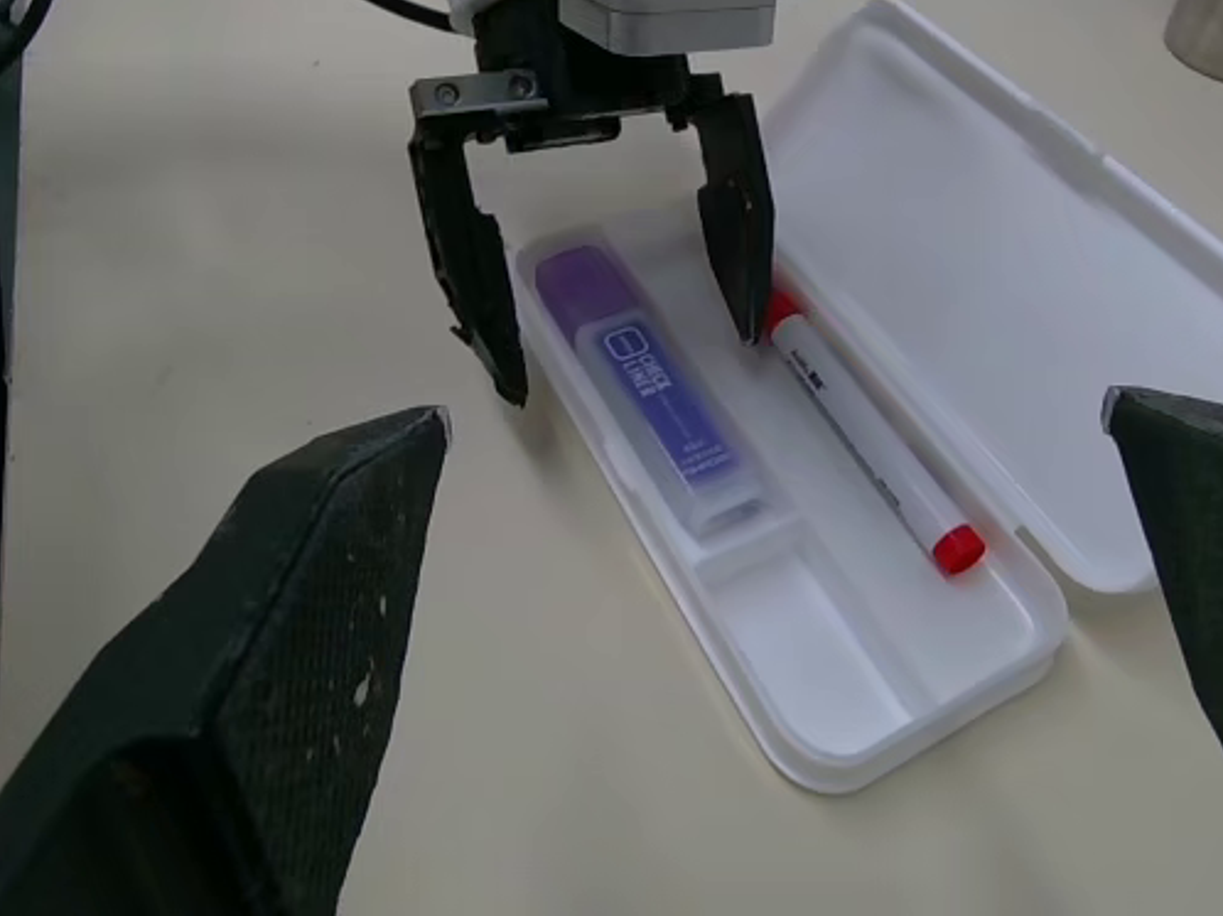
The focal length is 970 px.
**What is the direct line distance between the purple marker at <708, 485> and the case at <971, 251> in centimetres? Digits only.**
10.9

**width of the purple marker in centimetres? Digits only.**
2.4

